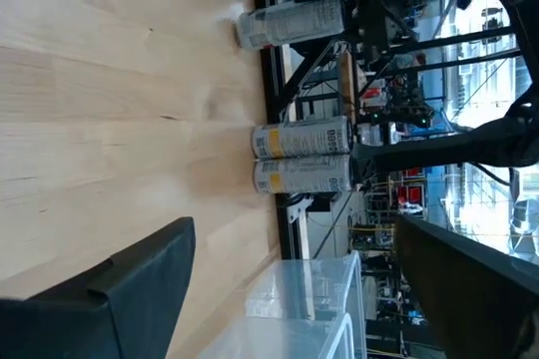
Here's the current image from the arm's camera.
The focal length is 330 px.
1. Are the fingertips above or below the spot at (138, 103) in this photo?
Below
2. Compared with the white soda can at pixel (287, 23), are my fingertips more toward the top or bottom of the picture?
Bottom
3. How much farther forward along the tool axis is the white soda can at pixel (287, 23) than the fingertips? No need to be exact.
43 cm
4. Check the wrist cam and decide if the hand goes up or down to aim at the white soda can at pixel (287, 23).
Up
